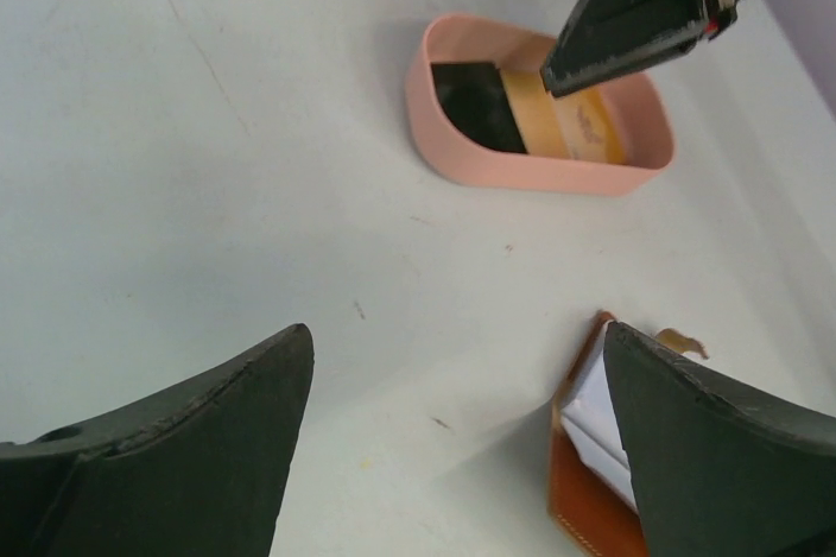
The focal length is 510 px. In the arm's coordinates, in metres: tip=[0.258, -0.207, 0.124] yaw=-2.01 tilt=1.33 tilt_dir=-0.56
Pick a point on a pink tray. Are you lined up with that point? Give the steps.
Pink tray: at (462, 37)
Where the gripper would land, going straight down: (356, 402)
Offset right in the image ≈ 0.041 m
Offset up in the image ≈ 0.226 m
Image right, in the arm's axes = (cos(yaw), sin(yaw)) = (cos(-2.01), sin(-2.01)) = (-0.425, -0.905)
Image up, in the arm's axes = (-sin(yaw), cos(yaw)) = (0.905, -0.425)
Move = offset right · image right + offset up · image up = 0.041 · (-0.425, -0.905) + 0.226 · (0.905, -0.425) = (0.187, -0.133) m
Target = tip + move = (0.258, -0.207) + (0.187, -0.133) = (0.445, -0.340) m
Length of the move = √(0.187² + (-0.133)²) = 0.229 m
Lined up (within 0.02 m)? 0.229 ≥ 0.02, so no
